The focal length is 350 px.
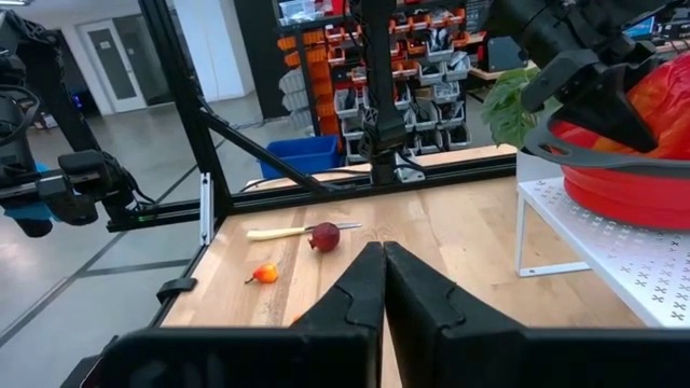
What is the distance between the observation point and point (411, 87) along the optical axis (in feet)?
7.51

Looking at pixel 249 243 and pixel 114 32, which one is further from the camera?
pixel 114 32

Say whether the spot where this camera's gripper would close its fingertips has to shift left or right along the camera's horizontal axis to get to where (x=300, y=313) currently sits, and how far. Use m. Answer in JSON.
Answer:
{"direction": "left", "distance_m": 0.073}

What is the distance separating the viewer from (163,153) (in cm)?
395.5

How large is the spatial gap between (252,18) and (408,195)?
3.84 m

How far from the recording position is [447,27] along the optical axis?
2097 mm

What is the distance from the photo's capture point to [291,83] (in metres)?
2.64

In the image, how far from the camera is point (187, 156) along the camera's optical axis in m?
3.71

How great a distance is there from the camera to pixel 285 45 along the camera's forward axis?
251.7 centimetres

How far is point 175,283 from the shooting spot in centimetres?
56.2

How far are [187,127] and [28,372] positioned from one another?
162.5 centimetres

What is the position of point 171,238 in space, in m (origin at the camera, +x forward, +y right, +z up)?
(2.390, -1.202, -0.299)

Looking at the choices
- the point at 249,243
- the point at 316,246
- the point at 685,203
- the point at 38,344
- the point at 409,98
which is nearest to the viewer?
the point at 685,203

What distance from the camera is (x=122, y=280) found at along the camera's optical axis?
202.0cm

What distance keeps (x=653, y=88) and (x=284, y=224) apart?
1.898 feet

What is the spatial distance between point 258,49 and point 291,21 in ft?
5.50

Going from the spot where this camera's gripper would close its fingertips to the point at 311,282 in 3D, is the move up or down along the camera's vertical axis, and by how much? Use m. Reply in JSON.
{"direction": "down", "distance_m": 0.114}

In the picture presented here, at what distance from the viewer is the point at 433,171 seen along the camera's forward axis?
2.530 feet

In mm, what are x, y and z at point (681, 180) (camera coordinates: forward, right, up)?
(252, 246, 11)

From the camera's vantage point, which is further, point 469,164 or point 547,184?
point 469,164

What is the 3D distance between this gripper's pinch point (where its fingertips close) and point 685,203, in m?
0.30

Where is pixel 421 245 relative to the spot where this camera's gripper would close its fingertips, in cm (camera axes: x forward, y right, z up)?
(45.7, 11.2, -6.2)

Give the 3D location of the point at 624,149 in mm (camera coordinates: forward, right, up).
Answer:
(303, 246, 41)

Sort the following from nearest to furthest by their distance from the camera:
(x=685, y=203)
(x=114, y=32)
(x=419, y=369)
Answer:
(x=419, y=369) < (x=685, y=203) < (x=114, y=32)

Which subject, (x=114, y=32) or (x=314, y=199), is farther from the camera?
(x=114, y=32)

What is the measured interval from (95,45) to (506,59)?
5.51 metres

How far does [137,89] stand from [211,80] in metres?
1.15
